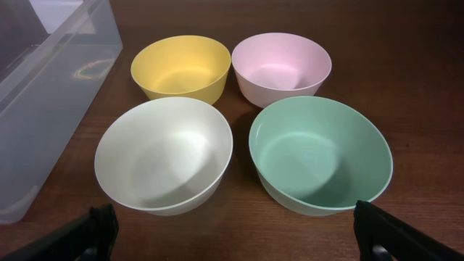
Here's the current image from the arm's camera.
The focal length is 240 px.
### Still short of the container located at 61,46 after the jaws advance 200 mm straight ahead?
No

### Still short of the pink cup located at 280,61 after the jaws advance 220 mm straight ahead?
Yes

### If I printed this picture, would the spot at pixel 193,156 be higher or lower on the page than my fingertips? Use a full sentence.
In the picture, the spot at pixel 193,156 appears higher than the fingertips.

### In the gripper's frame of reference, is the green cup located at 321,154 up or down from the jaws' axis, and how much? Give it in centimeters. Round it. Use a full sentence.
The gripper's vertical error to the green cup located at 321,154, expressed in its own frame, is 6 cm down.

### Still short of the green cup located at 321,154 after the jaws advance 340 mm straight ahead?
No

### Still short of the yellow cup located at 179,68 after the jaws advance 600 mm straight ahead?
No

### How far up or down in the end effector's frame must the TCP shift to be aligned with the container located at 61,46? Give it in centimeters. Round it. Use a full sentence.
The up/down move of the end effector in its own frame that lines it up with the container located at 61,46 is 5 cm up.

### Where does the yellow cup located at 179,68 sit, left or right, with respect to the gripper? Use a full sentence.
In the photo, the yellow cup located at 179,68 is found to the left of the gripper.

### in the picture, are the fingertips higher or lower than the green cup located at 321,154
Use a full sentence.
In the picture, the fingertips appear lower than the green cup located at 321,154.

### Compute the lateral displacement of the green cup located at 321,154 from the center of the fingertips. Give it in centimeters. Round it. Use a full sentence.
The lateral shift required before the jaws line up with the green cup located at 321,154 is 10 cm to the right.

